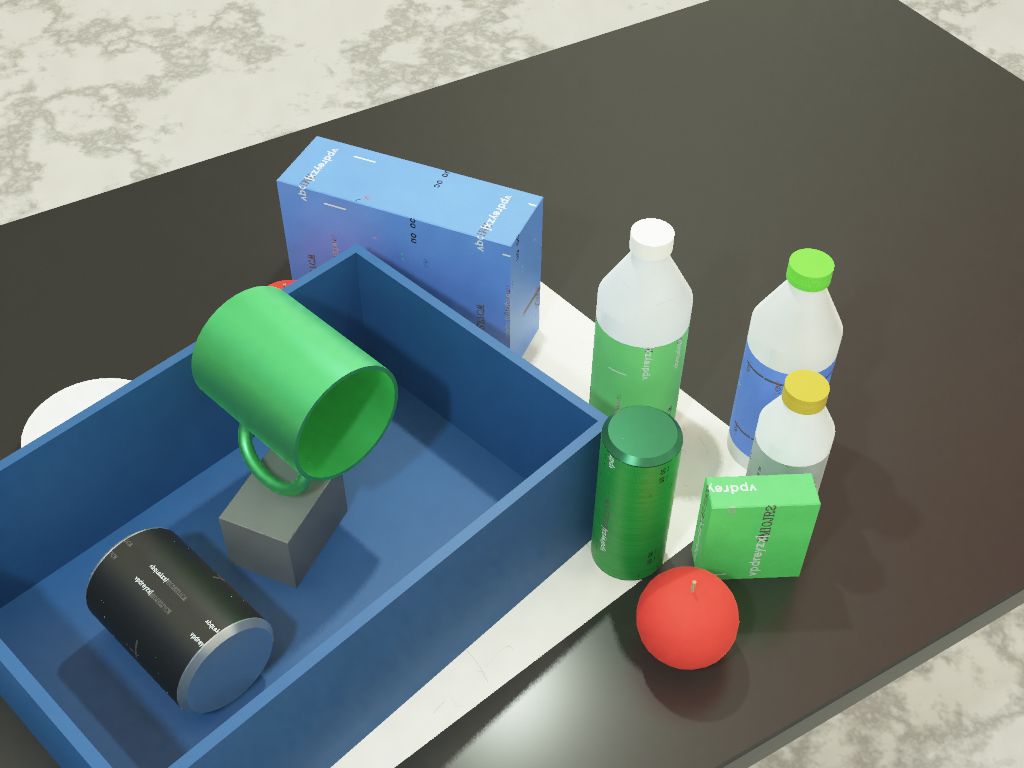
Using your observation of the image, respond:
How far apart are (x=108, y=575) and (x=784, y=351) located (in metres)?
0.47

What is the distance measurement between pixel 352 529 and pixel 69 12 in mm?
2506

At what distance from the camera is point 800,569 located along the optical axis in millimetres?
886

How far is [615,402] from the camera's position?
93.6cm

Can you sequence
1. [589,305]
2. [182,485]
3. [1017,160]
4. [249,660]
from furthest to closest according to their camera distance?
[1017,160], [589,305], [182,485], [249,660]

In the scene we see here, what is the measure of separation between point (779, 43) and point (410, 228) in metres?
0.63

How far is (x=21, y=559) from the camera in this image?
85.5 centimetres

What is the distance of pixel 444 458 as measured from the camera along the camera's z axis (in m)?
0.96

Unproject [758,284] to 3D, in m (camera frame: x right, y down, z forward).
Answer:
(0.219, -0.088, 1.107)

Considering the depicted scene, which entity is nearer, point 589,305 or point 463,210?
point 463,210

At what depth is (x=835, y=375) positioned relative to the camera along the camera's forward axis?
1.03 meters

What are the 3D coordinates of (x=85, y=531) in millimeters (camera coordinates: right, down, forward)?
(-303, 105, 888)

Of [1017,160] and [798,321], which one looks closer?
[798,321]

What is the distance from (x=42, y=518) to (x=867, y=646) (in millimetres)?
569

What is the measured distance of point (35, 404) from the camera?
3.283ft

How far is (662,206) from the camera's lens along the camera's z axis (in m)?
1.18

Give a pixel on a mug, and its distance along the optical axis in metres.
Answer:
(284, 382), 0.791 metres

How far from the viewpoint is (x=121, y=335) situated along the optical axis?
105.6 cm

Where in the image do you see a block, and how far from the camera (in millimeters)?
[281,524], 849 millimeters
